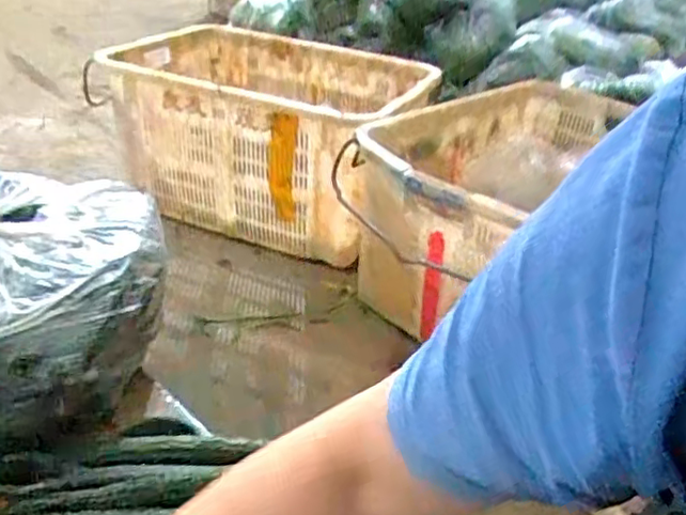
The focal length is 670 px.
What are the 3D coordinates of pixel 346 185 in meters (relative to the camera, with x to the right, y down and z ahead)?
(0.007, -0.136, 1.259)

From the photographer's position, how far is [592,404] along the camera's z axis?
21.6cm

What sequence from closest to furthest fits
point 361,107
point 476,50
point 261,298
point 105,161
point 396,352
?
point 396,352 → point 261,298 → point 361,107 → point 105,161 → point 476,50

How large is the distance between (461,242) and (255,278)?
19.74 inches

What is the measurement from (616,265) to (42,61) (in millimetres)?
2464

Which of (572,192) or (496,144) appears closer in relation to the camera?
(572,192)

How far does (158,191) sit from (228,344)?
0.419 m

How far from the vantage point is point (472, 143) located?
1.367 m

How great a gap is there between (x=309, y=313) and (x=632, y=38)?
149.1 cm

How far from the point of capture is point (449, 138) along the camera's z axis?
1.316 meters

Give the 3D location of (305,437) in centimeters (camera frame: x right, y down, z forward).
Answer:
(-2.4, 11.2, 41.3)

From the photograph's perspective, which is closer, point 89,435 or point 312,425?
point 312,425

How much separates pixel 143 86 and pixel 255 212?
328 millimetres

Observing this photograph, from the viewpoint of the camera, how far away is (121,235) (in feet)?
2.848

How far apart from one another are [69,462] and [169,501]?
5.37 inches

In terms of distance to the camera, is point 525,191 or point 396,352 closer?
point 396,352

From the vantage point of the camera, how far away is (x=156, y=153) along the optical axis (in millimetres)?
1380

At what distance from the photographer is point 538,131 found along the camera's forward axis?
1.486m

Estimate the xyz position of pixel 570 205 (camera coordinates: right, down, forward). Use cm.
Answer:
(8.3, -1.9, 24.2)

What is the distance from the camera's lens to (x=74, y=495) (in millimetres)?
671

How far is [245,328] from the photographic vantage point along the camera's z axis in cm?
122.2

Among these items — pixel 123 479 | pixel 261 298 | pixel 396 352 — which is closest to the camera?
pixel 123 479

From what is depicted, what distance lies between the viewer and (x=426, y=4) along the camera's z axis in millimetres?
1990
